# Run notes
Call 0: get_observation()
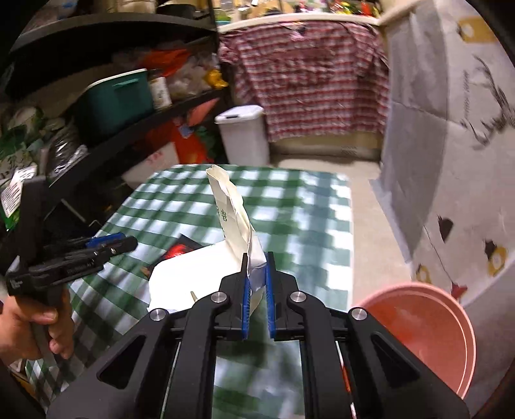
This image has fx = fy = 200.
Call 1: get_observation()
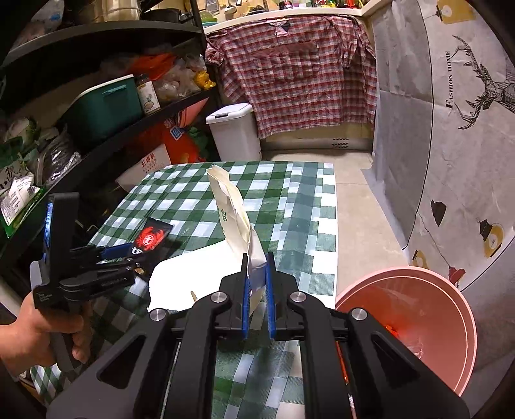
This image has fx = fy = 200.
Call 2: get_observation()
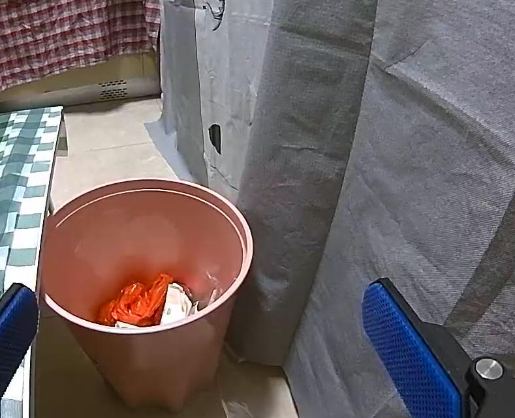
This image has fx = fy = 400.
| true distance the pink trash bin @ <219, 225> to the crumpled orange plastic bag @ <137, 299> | 18 centimetres |
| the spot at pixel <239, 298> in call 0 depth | 8 centimetres |
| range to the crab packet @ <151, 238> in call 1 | 25 centimetres |
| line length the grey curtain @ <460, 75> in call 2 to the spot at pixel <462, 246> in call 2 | 11 centimetres |
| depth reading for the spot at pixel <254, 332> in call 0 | 17 centimetres |
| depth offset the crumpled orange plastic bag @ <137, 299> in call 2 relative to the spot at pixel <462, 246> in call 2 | 32 centimetres |
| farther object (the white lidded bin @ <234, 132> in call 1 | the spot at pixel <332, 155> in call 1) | The spot at pixel <332, 155> in call 1 |
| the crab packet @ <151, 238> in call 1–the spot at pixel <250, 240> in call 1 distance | 20 centimetres |
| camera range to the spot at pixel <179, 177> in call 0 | 45 centimetres |
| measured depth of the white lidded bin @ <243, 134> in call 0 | 83 centimetres |
